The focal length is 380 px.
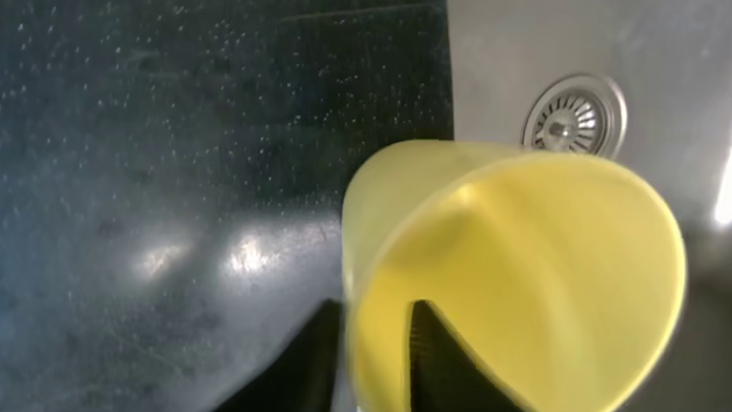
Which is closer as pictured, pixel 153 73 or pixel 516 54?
pixel 153 73

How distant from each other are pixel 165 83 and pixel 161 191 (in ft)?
0.121

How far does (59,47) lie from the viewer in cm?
11.1

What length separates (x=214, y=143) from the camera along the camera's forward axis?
0.131 m

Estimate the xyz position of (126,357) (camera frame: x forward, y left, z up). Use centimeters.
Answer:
(14.5, 9.4, -6.0)

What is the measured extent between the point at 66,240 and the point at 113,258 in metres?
0.016

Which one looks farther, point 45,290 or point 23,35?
point 45,290

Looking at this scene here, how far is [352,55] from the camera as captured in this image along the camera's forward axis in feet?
0.443

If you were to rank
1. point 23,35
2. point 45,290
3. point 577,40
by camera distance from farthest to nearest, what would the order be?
1. point 577,40
2. point 45,290
3. point 23,35

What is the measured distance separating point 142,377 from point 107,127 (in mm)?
99

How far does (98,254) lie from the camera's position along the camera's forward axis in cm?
13.1

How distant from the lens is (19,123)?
4.48 inches

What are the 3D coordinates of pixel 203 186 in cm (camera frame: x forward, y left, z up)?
(13.4, 5.9, 0.7)

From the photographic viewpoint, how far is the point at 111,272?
0.440 ft

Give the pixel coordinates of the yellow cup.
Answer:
(539, 264)

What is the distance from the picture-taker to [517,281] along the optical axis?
0.428 ft

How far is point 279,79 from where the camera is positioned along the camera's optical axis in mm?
131

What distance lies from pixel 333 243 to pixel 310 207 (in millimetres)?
18
